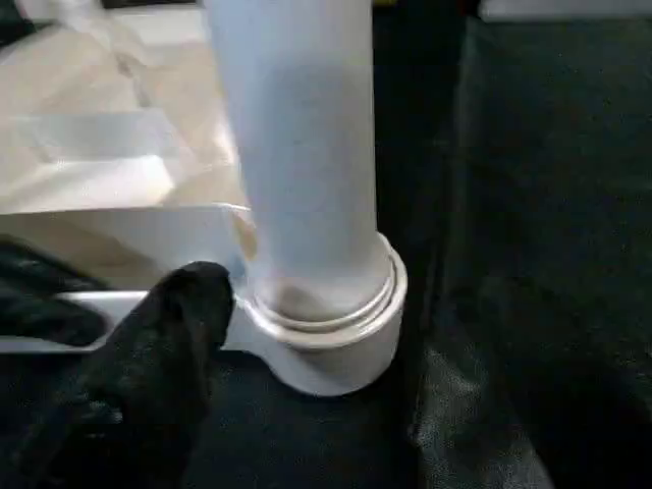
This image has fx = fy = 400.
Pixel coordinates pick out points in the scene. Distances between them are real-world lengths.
<question>What is the direct line distance between the spot at pixel [379, 414] and the spot at pixel [436, 276]? Answer in a sentence.</question>
<answer>In the real scene, the spot at pixel [379, 414] and the spot at pixel [436, 276] are separated by 89 mm, point to point.</answer>
<question>distance camera the spot at pixel [383, 470]
Answer in a sentence.</question>
<answer>In this image, the depth of the spot at pixel [383, 470] is roughly 156 mm.</answer>
<question>Calculate the distance from the spot at pixel [323, 450] to the spot at pixel [383, 470]. Answer in a sentence.</question>
<answer>The distance from the spot at pixel [323, 450] to the spot at pixel [383, 470] is 25 mm.</answer>
<question>What is the distance between the spot at pixel [425, 277] and the spot at pixel [492, 256], measured point to point? Answer in a sentence.</question>
<answer>Taking depth into account, the spot at pixel [425, 277] and the spot at pixel [492, 256] are 45 mm apart.</answer>
<question>From where this photo was taken, how far away is the spot at pixel [379, 414]? Answer in a sentence.</question>
<answer>Seen from the camera, the spot at pixel [379, 414] lies at a depth of 172 mm.</answer>
